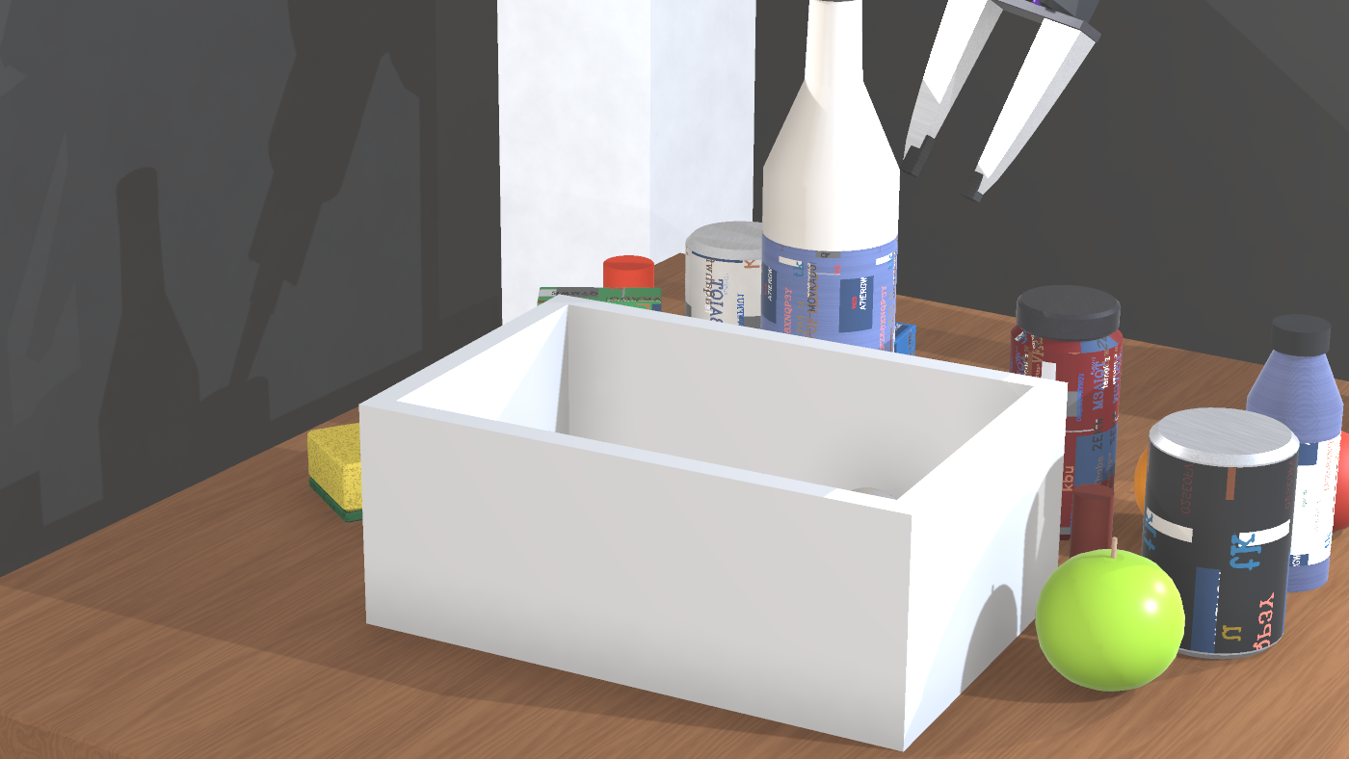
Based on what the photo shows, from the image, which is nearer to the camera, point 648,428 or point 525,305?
point 648,428

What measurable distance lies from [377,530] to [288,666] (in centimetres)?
8.2

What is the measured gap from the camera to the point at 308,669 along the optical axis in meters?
1.44

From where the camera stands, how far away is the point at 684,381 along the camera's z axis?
1.58m

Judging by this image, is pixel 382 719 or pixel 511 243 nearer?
pixel 382 719

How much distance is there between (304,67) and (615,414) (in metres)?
0.46

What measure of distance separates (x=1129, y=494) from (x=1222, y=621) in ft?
0.73

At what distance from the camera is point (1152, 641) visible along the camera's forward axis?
1.39 meters

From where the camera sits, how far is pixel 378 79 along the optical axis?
202.2 cm

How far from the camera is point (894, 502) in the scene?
1.33 metres

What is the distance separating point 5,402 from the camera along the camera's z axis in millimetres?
1763

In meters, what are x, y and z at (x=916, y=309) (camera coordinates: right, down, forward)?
(0.164, -0.047, 1.973)

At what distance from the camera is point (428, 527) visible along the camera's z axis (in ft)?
4.77

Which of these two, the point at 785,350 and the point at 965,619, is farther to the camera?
the point at 785,350

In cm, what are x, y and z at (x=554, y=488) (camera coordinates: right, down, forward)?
(-5.8, 5.3, 141.0)

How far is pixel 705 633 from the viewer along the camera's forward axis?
139.4cm

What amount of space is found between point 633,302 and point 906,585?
41.7 cm

